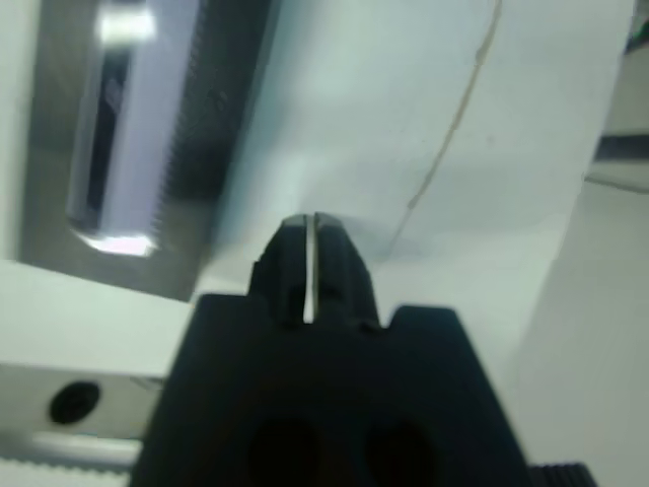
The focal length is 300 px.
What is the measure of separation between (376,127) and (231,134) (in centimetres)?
5.4

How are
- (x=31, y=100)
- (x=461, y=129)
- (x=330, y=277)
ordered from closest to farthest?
(x=330, y=277) → (x=31, y=100) → (x=461, y=129)

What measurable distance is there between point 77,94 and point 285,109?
0.07 meters

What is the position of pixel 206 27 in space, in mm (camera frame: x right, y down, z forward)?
(-31, -67, 92)

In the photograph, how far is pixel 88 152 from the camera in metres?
0.10

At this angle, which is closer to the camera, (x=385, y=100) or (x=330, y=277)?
(x=330, y=277)

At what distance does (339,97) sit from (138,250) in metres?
0.10

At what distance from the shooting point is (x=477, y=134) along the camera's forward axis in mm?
117

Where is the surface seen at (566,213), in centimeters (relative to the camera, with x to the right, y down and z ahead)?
(11.6, -1.4, 13.3)

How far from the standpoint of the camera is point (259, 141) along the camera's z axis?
0.11 meters

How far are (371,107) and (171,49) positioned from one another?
0.227ft

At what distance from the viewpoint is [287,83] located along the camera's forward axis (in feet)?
0.35

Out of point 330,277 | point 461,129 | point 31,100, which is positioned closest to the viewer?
point 330,277

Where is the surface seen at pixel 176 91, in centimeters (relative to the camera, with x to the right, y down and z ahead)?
(-4.2, -5.0, 9.8)

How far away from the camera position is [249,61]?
0.10m

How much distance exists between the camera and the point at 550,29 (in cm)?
10.1

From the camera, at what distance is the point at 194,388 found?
0.04m

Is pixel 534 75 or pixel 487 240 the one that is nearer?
pixel 534 75

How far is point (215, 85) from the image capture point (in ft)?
0.32

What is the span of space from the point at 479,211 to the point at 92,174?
0.503 ft

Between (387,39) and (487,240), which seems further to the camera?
(487,240)

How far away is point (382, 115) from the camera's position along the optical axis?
11.2cm

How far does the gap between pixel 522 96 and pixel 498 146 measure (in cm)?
1.9
